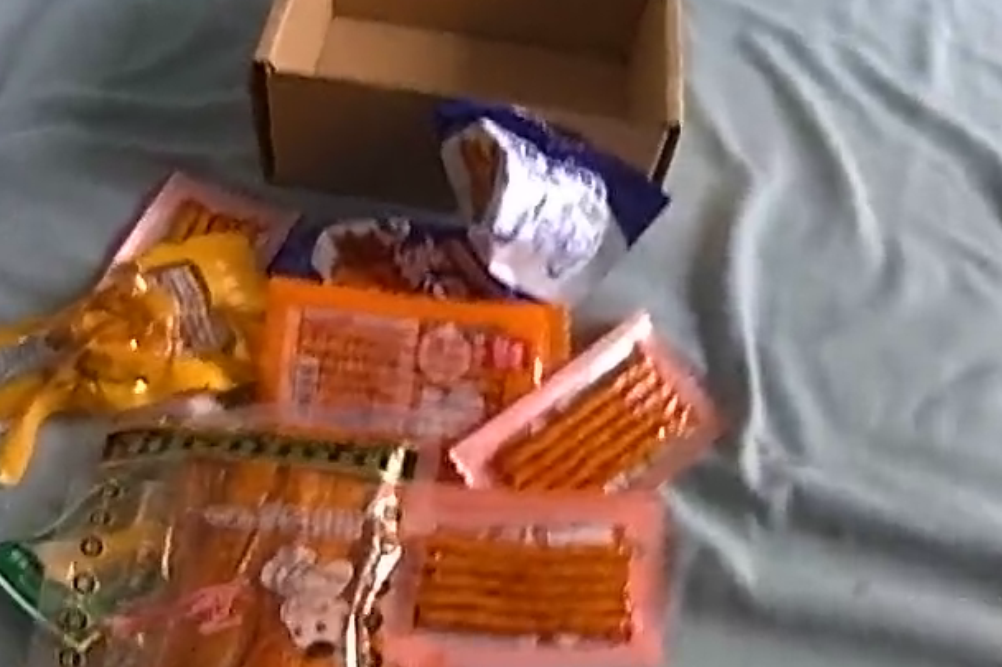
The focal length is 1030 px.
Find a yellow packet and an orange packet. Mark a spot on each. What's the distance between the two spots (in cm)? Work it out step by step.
Yellow packet: at (168, 325), depth ≈ 39.9 cm
Orange packet: at (360, 363), depth ≈ 40.6 cm
Difference across the image ≈ 7.8 cm
Depth difference = 40.6 - 39.9 = 0.7 cm
Total distance = sqrt(difference across the image^2 + depth difference^2) = sqrt(7.8^2 + 0.7^2) = 7.8 cm
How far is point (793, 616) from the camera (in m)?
0.375
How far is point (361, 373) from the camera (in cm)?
40.6
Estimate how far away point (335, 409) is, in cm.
40.3
